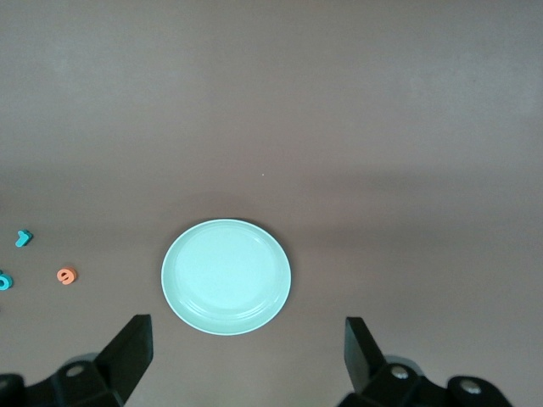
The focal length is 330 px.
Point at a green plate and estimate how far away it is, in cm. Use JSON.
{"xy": [226, 276], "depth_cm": 52.3}
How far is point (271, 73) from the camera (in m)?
0.448
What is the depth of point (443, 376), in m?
0.598
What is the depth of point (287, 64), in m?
0.446
